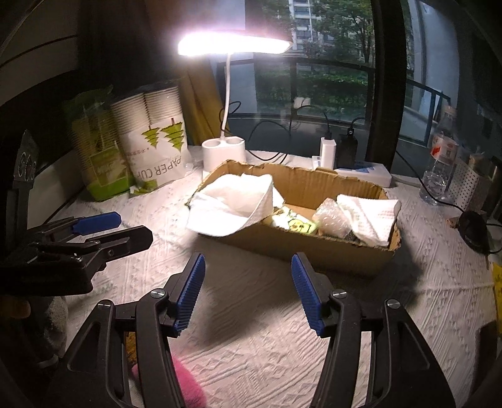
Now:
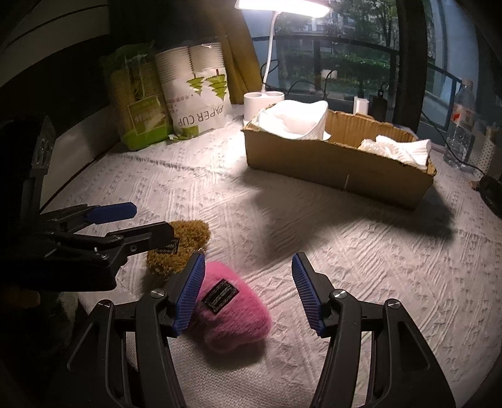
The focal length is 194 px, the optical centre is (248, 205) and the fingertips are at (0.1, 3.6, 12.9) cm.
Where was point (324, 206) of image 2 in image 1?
[269, 285]
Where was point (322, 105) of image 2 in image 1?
[266, 179]
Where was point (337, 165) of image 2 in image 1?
[284, 244]
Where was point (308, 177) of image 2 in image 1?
[256, 249]
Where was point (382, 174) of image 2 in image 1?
[334, 253]
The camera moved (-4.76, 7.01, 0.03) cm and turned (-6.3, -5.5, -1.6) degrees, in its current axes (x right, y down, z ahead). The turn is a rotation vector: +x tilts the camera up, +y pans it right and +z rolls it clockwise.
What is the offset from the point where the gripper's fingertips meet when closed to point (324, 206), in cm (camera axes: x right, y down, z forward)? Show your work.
Match in image 1: (269, 285)
Lens distortion: too large to triangulate
Estimated depth ≈ 21.9 cm
Right of the camera ≈ 9.2 cm
Down from the camera ≈ 0.2 cm
From the fingertips = (right, down, depth) − fingertips = (9.2, 0.2, 21.9) − (0.1, 3.6, 12.9) = (9.1, -3.4, 9.0) cm
Between the fingers? no
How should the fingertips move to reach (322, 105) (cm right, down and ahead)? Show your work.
Match in image 1: (266, 179)
Lens distortion: too large to triangulate
Estimated depth ≈ 18.8 cm
Right of the camera ≈ 8.4 cm
Down from the camera ≈ -11.4 cm
From the fingertips = (right, down, depth) − fingertips = (8.4, -11.4, 18.8) − (0.1, 3.6, 12.9) = (8.3, -15.0, 5.9) cm
Between the fingers? no
